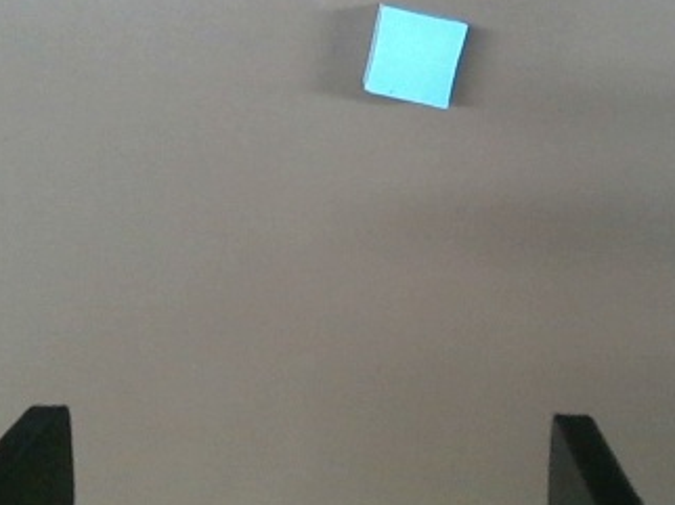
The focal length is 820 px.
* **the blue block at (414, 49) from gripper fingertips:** 41.7 cm
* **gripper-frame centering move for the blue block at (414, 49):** 4.4 cm to the right, then 9.9 cm up
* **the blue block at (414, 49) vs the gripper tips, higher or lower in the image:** higher
